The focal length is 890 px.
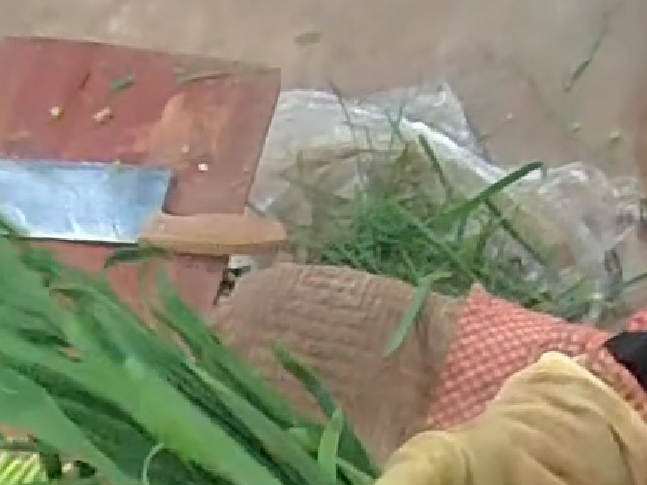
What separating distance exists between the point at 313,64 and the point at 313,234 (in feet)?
1.25

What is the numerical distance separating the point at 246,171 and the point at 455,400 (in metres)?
0.32

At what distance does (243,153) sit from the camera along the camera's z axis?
764mm

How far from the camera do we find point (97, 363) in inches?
13.09

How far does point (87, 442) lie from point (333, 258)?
29.76 inches

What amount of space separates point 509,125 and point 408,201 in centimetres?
19.8

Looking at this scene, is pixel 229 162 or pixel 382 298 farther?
pixel 229 162

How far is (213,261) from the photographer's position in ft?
2.27

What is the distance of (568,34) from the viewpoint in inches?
57.15

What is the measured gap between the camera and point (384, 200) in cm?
114.0

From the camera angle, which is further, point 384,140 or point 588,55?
point 588,55

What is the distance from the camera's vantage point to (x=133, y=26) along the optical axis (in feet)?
4.84

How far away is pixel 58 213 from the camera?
28.00 inches

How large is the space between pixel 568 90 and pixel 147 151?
74.2 cm

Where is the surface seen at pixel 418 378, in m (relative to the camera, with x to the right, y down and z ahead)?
(0.054, 0.077, 0.506)

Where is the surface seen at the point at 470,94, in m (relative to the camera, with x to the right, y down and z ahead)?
(0.207, -0.208, 1.261)

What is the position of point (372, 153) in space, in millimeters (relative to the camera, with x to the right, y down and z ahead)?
(64, -117, 1176)

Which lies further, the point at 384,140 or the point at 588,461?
the point at 384,140

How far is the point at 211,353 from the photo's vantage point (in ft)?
1.26

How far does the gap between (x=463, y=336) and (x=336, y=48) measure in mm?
940

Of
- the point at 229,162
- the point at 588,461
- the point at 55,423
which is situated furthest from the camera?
the point at 229,162

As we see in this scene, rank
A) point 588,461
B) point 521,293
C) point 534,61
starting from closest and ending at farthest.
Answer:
point 588,461 < point 521,293 < point 534,61

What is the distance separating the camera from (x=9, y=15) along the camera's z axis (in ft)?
4.65
